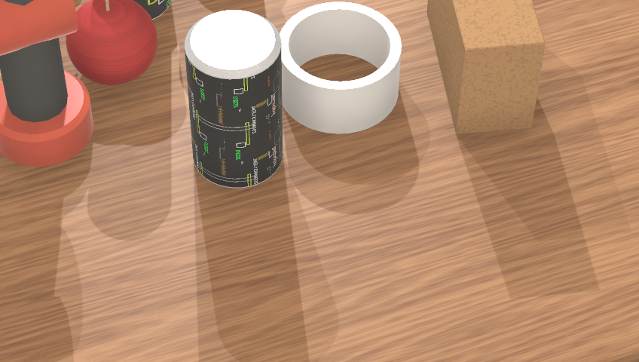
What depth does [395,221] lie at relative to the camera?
1.140 metres

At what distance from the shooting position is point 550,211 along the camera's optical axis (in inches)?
45.18

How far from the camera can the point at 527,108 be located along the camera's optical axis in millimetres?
1182

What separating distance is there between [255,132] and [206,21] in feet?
0.275

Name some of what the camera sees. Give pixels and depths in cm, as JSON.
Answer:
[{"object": "can", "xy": [235, 97], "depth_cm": 108.1}]

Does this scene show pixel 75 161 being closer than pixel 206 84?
No

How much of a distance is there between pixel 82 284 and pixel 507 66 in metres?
0.338

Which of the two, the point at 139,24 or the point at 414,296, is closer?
the point at 414,296

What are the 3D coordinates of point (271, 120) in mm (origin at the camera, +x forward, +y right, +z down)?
(1117, -34, -42)

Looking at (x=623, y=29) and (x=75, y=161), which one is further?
(x=623, y=29)

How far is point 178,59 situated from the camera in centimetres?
124.3

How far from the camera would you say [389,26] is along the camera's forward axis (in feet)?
3.938

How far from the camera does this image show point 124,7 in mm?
1191

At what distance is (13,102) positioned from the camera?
1143 millimetres

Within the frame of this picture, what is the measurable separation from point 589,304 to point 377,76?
0.745 feet

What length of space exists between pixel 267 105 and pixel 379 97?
112mm

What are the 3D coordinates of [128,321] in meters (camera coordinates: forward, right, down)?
(1.082, -0.130, 0.095)

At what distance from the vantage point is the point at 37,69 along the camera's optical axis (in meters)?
1.113
